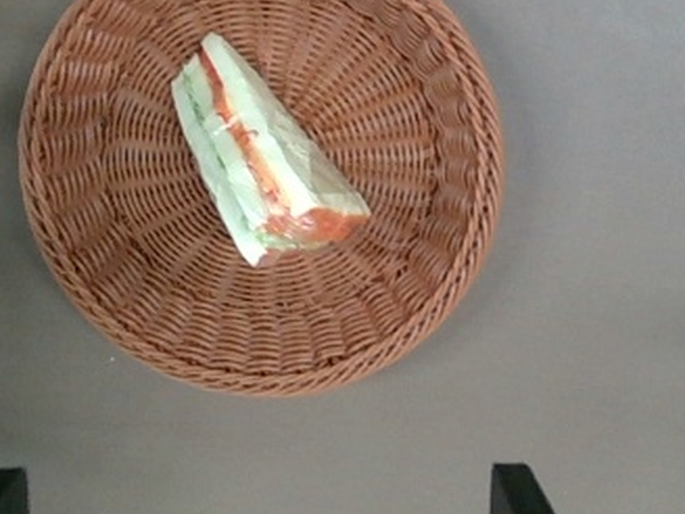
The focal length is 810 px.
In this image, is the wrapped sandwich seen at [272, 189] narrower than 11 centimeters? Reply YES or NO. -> YES
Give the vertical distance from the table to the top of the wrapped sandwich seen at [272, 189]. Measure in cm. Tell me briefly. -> Its top is 11.1 centimeters up.
